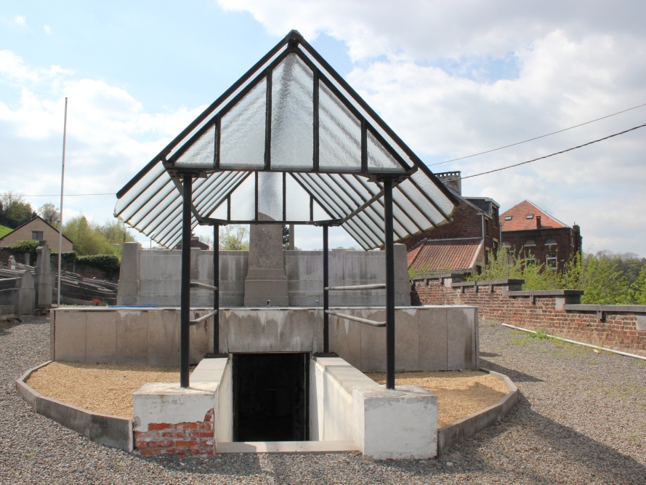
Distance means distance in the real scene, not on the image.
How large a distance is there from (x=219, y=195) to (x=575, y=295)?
9097mm

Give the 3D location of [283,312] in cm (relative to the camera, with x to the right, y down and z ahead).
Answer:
(-60, 106, 816)

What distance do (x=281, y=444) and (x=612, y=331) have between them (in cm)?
863

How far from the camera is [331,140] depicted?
15.2 feet

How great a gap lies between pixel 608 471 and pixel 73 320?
7.20m

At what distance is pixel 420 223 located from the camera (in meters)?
5.89

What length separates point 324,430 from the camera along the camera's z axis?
21.0 feet

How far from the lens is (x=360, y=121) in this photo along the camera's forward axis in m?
4.57

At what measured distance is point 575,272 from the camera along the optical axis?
52.7 feet

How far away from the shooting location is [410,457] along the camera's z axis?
4167mm

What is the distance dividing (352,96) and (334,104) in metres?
0.21

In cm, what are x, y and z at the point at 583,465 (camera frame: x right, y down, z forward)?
(202, 172, 417)

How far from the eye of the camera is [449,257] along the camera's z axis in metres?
35.4

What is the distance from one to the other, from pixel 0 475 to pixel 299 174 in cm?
468

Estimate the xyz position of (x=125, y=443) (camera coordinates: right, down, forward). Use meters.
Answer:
(-1.59, 1.61, 4.26)

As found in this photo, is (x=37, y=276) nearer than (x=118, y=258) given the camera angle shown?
Yes

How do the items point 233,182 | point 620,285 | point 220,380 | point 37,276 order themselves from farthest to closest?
point 37,276 → point 620,285 → point 233,182 → point 220,380

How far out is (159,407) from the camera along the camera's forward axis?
13.7 ft

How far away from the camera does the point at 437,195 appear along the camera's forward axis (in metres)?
5.03

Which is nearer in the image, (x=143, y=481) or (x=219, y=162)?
(x=143, y=481)

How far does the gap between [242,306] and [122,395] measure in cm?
704

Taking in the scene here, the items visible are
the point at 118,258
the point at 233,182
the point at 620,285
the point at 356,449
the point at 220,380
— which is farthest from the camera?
the point at 118,258

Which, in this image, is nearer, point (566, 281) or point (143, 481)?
point (143, 481)
